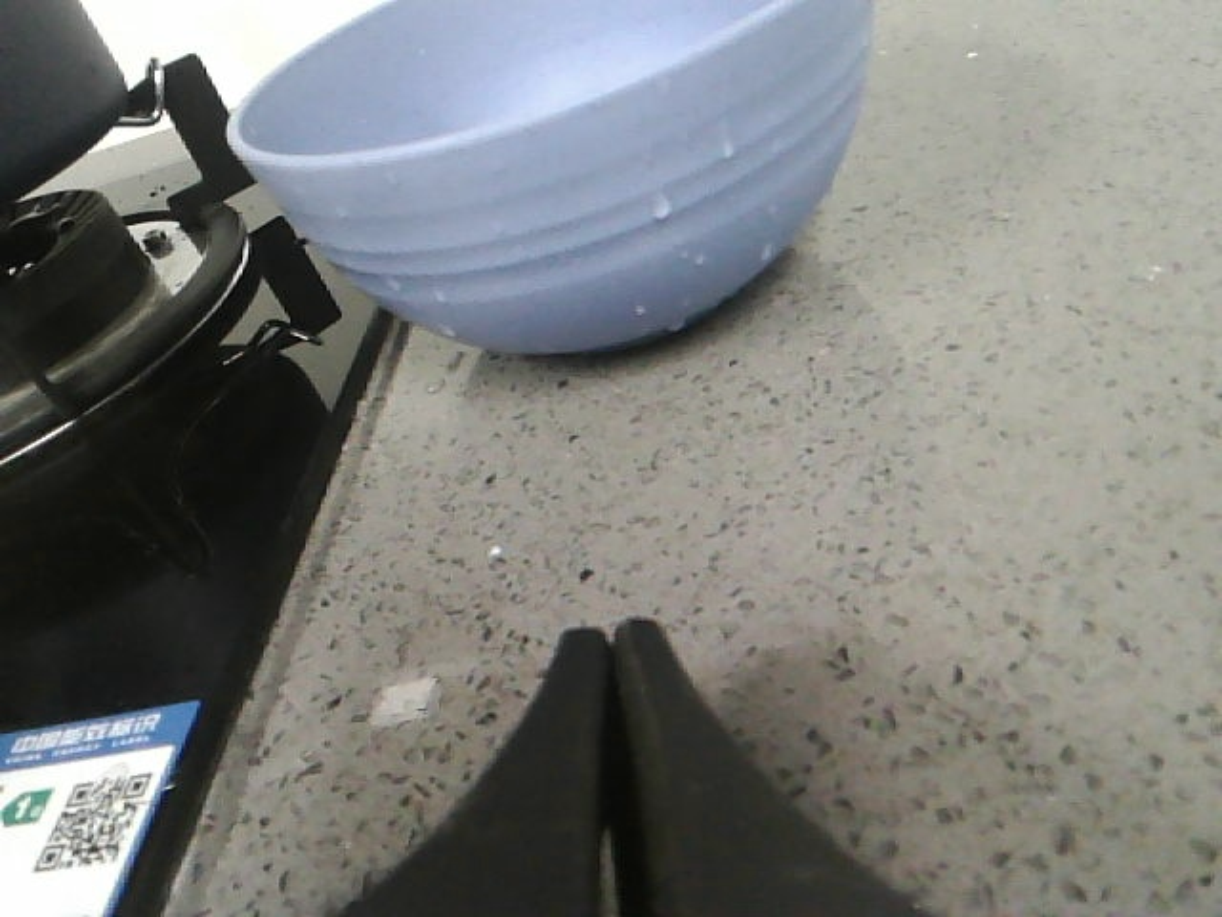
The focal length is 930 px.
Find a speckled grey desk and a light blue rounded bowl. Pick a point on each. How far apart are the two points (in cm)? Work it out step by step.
Speckled grey desk: at (917, 575), depth ≈ 15.3 cm
Light blue rounded bowl: at (575, 172), depth ≈ 16.0 cm
Gap across the image ≈ 8.8 cm
Depth gap = 16.0 - 15.3 = 0.7 cm
Straight-line distance = √(gap across the image² + depth gap²) = √(8.8² + 0.7²) = 8.8 cm
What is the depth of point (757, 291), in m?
0.234
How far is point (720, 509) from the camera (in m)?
0.178
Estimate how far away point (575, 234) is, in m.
0.170
